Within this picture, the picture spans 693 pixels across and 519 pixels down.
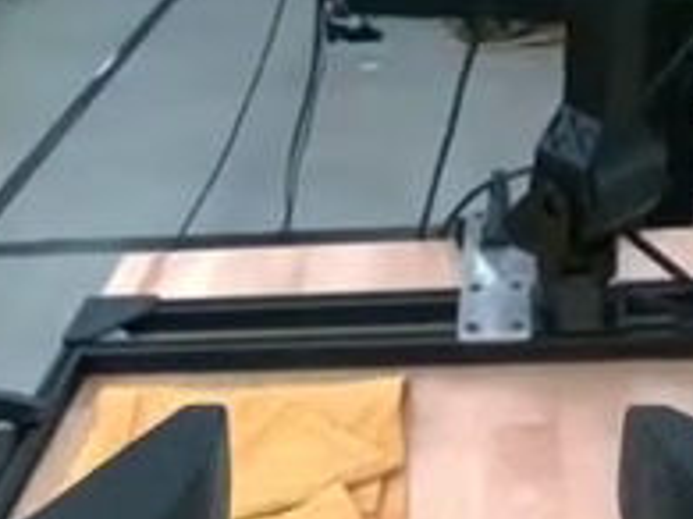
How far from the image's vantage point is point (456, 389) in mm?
794

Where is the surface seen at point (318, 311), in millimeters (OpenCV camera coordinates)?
(-22, 39, 874)

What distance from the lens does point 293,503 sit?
2.282 feet

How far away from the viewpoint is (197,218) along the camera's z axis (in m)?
3.050

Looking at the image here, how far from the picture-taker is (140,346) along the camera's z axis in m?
0.860

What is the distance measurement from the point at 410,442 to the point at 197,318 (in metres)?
0.219

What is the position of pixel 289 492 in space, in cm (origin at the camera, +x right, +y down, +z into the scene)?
(-3.5, 14.2, 70.3)

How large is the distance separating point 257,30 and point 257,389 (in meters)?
3.696

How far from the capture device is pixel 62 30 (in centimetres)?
466.9

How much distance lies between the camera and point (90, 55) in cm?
435.1

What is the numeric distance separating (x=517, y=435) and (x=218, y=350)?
0.764 feet

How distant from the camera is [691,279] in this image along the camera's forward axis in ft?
2.772

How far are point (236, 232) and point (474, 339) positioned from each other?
7.144 feet

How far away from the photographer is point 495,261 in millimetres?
882

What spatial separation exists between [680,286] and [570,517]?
239 millimetres

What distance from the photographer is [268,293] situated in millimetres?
906

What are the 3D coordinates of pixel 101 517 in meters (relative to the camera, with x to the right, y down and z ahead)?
(-0.017, 0.018, 0.080)
